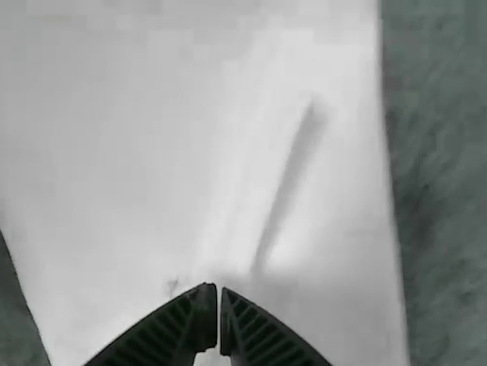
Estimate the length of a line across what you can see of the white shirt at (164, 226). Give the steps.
Real size ≈ 13.7 cm
Opposite edges: (0, 226), (394, 226)
Size in pixels = 394 - 0 = 394 px
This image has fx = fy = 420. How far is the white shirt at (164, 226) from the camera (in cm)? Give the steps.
Depth = focal length · real size / size in pixels = 420 · 13.7 / 394 = 14.6 cm
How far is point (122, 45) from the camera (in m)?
0.127
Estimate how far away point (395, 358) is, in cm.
17.7
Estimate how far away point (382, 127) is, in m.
0.147
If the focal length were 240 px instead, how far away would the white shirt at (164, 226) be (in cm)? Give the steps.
Depth = focal length · real size / size in pixels = 240 · 13.7 / 394 = 8.3 cm
